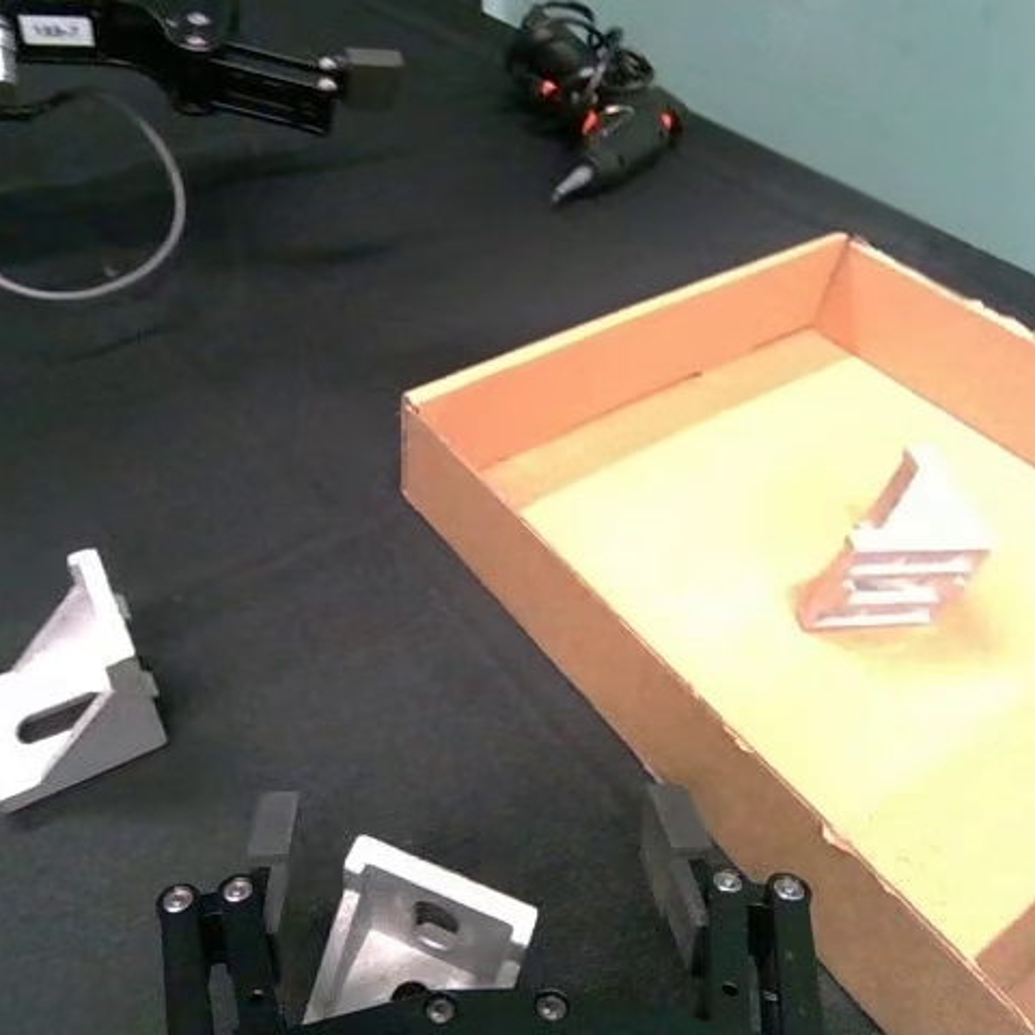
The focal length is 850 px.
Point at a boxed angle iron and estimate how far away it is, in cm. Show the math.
Location: (898, 557)
Edges: (858, 629), (959, 486)
Span in pixels = √((959 - 858)² + (629 - 486)²) = 175 px
True span ≈ 4.7 cm
Depth = focal length × true span / span in pixels = 850 × 4.7 / 175 = 22.8 cm
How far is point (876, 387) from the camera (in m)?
0.32
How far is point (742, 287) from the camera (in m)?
0.31
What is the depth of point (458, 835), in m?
0.20
